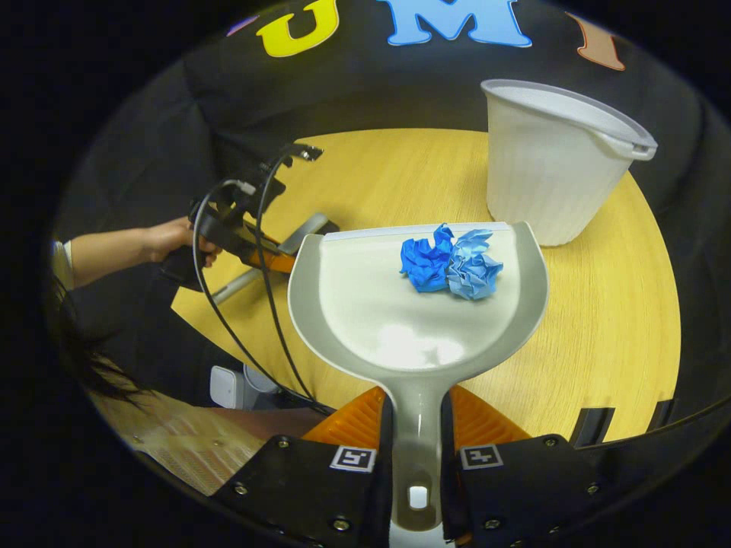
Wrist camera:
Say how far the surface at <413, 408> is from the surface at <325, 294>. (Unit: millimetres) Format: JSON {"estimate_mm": 116}
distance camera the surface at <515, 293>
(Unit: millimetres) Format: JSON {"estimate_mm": 149}
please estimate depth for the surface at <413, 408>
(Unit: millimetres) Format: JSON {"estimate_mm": 108}
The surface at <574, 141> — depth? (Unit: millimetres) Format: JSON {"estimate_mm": 120}
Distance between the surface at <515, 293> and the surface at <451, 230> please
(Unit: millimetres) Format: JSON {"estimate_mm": 74}
